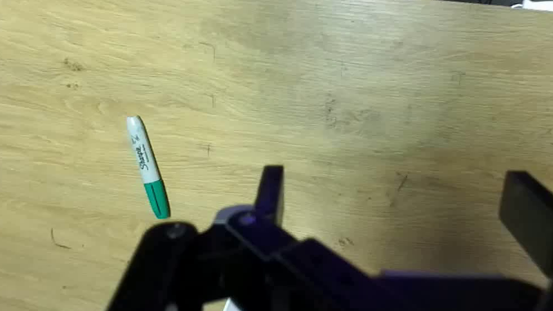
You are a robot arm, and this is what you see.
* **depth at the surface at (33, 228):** 64.2 cm
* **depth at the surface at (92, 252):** 62.4 cm
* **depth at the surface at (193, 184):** 54.5 cm
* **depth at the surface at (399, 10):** 41.7 cm
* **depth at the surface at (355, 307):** 7.6 cm
